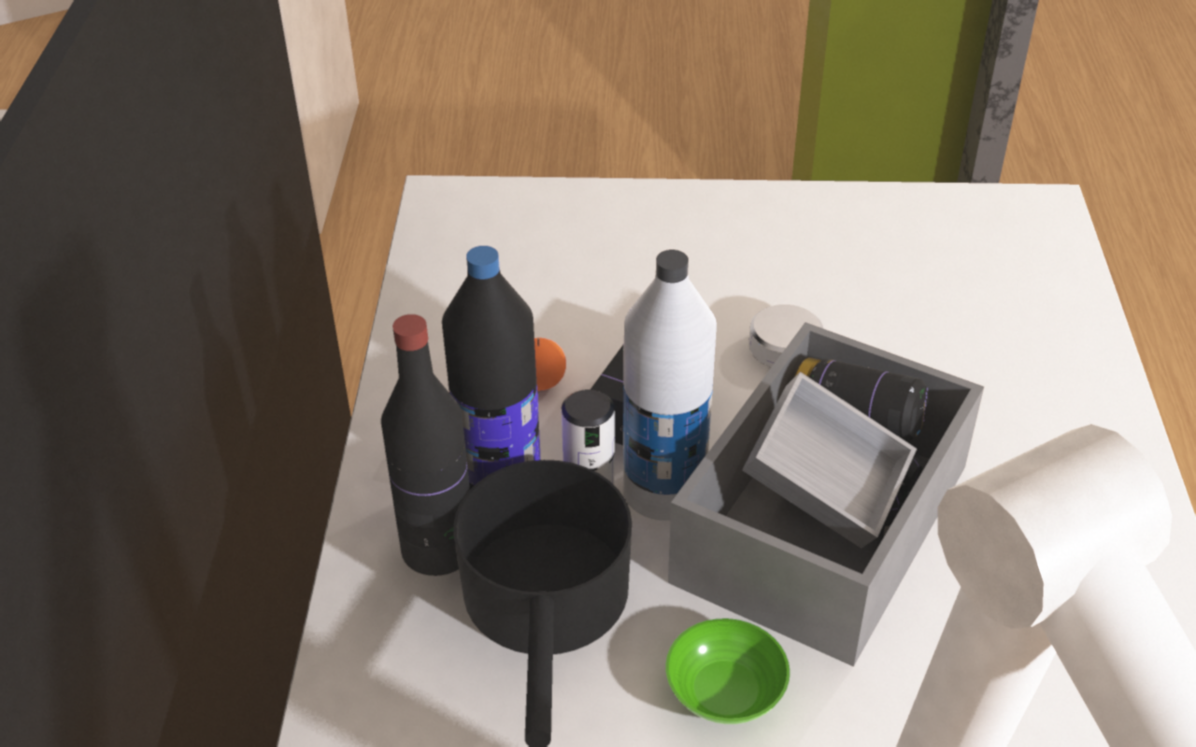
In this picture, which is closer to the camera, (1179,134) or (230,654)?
(230,654)

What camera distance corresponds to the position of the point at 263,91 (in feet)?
5.737

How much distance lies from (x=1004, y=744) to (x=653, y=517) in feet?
2.291

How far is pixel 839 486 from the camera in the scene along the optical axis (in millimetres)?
1407

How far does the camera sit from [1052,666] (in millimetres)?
1374

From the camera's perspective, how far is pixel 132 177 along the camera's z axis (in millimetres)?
1308

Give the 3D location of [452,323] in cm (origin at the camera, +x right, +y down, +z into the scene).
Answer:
(-13.7, -4.7, 136.9)

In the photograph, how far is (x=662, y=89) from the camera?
3.390 meters

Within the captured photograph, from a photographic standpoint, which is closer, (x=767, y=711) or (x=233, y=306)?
(x=767, y=711)

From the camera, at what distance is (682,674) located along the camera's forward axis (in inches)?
53.37

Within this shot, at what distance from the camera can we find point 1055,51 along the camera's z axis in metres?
3.497

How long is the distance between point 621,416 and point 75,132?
63.9 centimetres

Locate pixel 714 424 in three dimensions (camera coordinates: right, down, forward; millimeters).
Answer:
(129, 57, 1615)

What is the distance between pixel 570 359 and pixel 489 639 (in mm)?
405

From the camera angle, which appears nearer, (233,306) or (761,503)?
(761,503)

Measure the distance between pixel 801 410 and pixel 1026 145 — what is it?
2.003 meters

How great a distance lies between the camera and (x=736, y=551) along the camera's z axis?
4.469 feet
